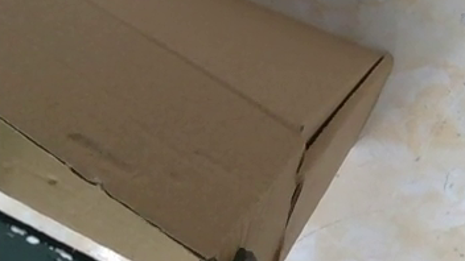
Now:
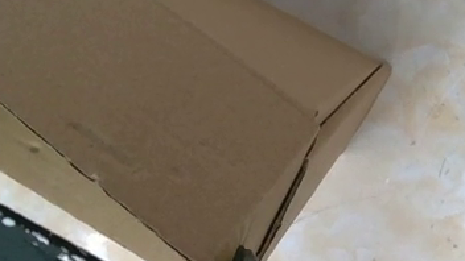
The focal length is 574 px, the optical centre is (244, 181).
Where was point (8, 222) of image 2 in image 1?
[32, 240]
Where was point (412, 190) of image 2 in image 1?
[418, 203]
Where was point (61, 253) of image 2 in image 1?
out of view
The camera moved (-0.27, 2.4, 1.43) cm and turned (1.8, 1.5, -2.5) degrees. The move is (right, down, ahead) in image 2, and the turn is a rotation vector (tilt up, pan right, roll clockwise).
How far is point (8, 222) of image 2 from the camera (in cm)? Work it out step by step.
In image 1: (32, 240)
Lens distortion: small
Without the rotation = (32, 240) rotated by (-1.8, -1.5, 2.5) degrees = (11, 249)
Parallax in y = 249 - 222 = 27 px
Pixels from centre = 249 - 181 = 68 px
Depth = (focal length · move down - pixels from centre · move ahead) / parallax = (574 · 2.4 - 68 · 1.43) / 27 = (1377.6 - 97.24) / 27 = 1280.36 / 27 = 47.4 cm
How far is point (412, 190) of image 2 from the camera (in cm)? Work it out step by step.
In image 1: (418, 203)
Lens distortion: small
Without the rotation = (418, 203) rotated by (-1.8, -1.5, 2.5) degrees = (401, 228)
Parallax in y = 228 - 190 = 38 px
Pixels from centre = 228 - 181 = 47 px
Depth = (focal length · move down - pixels from centre · move ahead) / parallax = (574 · 2.4 - 47 · 1.43) / 38 = (1377.6 - 67.21) / 38 = 1310.39 / 38 = 34.5 cm
